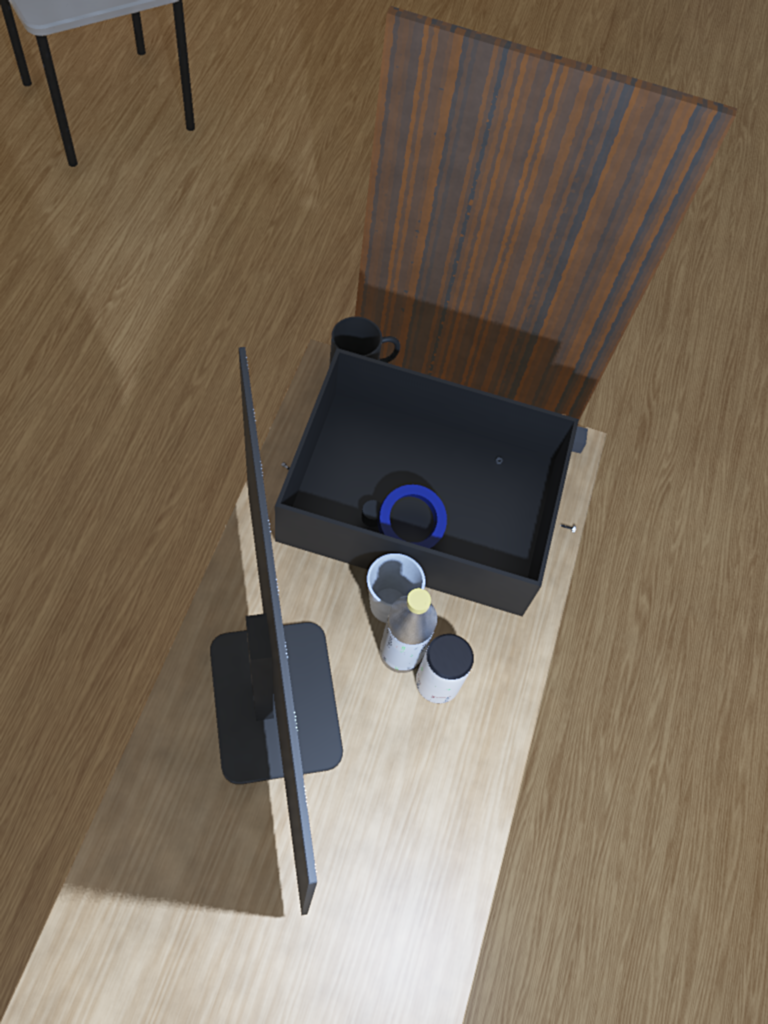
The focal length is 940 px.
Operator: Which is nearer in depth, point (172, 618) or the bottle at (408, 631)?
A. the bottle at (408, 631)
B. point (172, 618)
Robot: A
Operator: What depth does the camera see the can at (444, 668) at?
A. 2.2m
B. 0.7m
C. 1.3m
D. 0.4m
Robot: C
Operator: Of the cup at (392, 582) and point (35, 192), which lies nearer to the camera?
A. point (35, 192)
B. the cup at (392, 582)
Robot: B
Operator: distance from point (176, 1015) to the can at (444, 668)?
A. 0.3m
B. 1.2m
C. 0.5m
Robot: C
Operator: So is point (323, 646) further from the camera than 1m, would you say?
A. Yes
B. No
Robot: A
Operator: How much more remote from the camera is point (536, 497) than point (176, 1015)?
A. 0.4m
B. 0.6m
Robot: A
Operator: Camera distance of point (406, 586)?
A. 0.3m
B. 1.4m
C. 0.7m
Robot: B
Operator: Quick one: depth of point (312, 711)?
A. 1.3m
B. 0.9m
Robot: A
